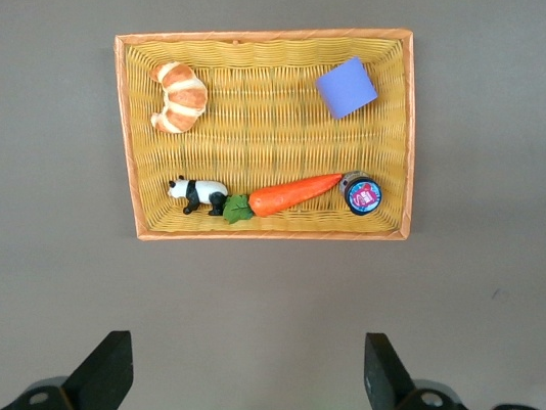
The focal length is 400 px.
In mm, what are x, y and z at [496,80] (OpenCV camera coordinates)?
(327, -183, 576)

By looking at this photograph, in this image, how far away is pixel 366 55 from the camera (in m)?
0.550

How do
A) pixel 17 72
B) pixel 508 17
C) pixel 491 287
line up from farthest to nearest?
pixel 491 287 → pixel 17 72 → pixel 508 17

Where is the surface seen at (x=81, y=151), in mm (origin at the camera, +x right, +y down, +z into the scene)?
(-302, -84, 620)

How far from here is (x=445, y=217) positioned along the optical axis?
620 millimetres

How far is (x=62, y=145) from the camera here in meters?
0.620

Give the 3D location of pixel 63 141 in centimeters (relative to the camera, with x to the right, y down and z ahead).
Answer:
(-32.8, -9.9, 61.8)

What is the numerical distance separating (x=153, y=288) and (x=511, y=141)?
61.1cm

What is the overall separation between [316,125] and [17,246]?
530 mm

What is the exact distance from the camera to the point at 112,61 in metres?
0.591

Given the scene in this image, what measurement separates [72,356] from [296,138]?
54.4 cm

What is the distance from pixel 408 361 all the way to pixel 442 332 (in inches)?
2.97

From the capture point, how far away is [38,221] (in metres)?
0.646

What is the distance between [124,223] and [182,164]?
14.0 centimetres

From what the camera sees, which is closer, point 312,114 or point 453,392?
point 312,114

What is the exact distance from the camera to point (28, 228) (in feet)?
2.129

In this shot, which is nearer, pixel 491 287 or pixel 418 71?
pixel 418 71

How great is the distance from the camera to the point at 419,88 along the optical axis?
1.911ft

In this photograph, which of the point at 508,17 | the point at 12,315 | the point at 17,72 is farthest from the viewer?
the point at 12,315

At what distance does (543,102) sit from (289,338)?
537 mm

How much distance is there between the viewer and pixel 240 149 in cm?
60.7

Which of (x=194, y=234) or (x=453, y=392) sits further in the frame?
(x=453, y=392)

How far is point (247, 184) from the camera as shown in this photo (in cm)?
61.7
